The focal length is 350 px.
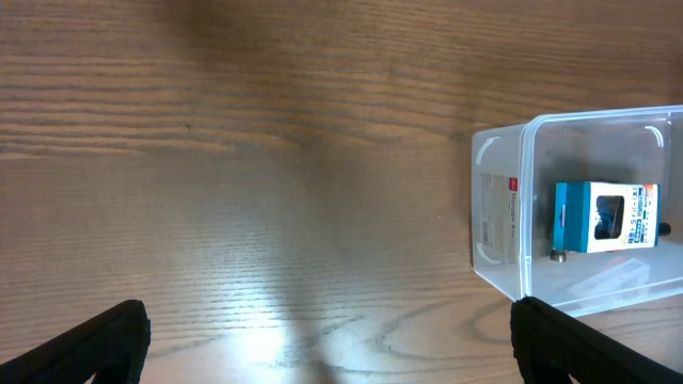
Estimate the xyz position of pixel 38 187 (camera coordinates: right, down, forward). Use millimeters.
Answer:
(-257, -5, 288)

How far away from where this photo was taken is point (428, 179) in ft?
1.22

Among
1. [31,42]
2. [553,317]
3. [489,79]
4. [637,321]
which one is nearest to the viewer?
[553,317]

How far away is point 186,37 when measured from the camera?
0.988 ft

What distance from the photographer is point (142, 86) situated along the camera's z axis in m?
0.30

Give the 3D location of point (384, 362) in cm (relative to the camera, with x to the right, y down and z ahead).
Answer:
(4.5, 19.0, 38.7)

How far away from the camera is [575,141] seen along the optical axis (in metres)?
0.41

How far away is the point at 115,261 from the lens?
12.16 inches

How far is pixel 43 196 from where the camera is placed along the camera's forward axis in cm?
29.0

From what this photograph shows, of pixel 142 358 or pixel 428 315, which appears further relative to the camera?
pixel 428 315

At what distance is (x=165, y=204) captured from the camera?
31.3 centimetres

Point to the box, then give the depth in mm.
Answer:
(603,217), 373 mm

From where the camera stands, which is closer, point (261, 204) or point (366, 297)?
point (261, 204)

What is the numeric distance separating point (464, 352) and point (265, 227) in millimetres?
281

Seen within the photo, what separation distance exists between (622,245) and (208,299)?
452 mm

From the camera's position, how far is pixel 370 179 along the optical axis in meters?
0.36

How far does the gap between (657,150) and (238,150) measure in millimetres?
518

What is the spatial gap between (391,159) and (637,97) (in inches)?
13.14
